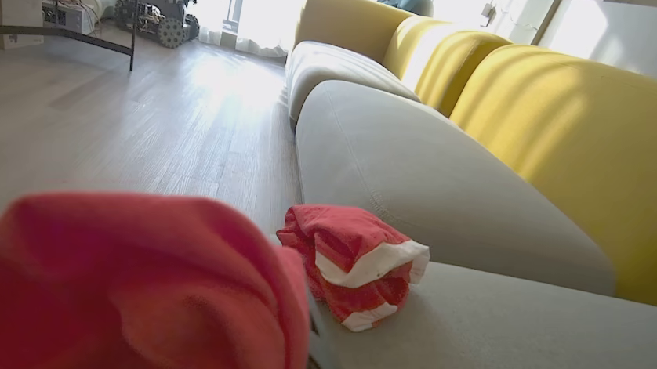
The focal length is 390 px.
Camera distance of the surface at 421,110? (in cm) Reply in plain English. The camera is separated from the surface at 421,110 by 143.8 cm.
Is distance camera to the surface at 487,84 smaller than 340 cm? Yes.
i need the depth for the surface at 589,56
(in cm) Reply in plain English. From the lens, the surface at 589,56 is about 155.8 cm away.
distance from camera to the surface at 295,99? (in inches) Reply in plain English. The z-distance from the camera to the surface at 295,99 is 72.1 in.
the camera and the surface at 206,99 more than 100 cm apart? Yes.
